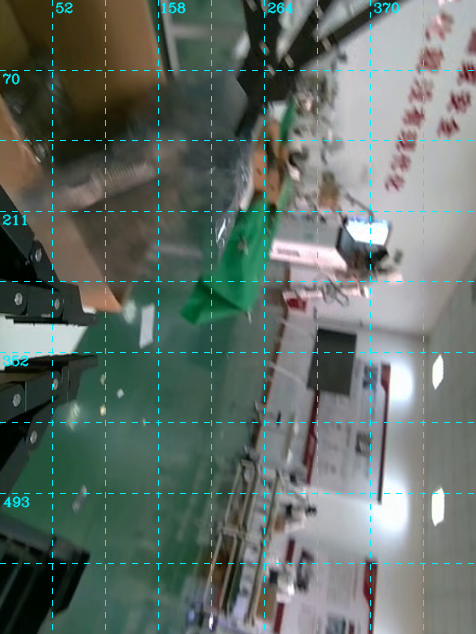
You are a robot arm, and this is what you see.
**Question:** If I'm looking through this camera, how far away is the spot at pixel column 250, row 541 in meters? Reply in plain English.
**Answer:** About 6.57 metres.

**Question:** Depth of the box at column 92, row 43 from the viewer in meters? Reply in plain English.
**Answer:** It's 0.45 metres away.

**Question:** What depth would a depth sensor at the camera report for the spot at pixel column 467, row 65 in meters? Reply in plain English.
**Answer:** The camera is 5.59 metres from the spot at pixel column 467, row 65.

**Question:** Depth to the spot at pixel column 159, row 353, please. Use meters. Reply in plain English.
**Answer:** Looks like 3.03 metres.

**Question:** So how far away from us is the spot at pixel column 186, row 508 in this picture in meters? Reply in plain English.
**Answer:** It's roughly 4.72 metres from the lens.

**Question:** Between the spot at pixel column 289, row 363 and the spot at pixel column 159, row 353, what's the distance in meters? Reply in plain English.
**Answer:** It's about 5.96 metres.

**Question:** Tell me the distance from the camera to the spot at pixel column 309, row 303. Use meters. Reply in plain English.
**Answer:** It's about 9.37 metres away.

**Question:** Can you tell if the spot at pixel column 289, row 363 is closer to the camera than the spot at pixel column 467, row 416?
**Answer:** no

